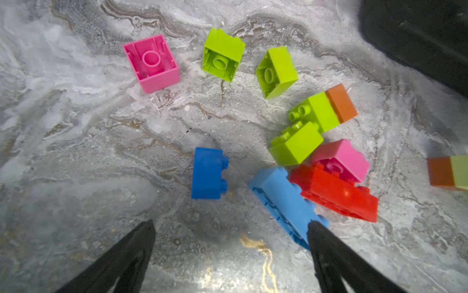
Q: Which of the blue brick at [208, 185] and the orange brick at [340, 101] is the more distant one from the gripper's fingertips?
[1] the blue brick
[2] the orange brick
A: 2
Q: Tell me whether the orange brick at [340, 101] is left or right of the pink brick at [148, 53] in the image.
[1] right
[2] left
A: 1
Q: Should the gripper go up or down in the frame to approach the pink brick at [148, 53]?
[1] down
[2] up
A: 2
